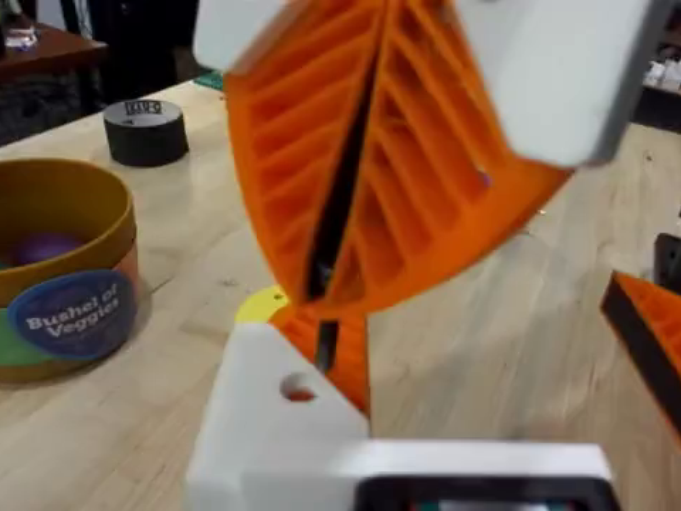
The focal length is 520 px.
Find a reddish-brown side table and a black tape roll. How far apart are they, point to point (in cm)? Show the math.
Reddish-brown side table: at (24, 60), depth ≈ 119.7 cm
Black tape roll: at (148, 131), depth ≈ 57.2 cm
Difference across the image ≈ 63.7 cm
Depth difference = 119.7 − 57.2 = 62.5 cm
Straight-line distance = √(difference across the image² + depth difference²) = √(63.7² + 62.5²) = 89.2 cm
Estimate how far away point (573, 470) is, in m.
0.100
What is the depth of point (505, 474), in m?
0.099
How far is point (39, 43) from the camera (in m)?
1.300
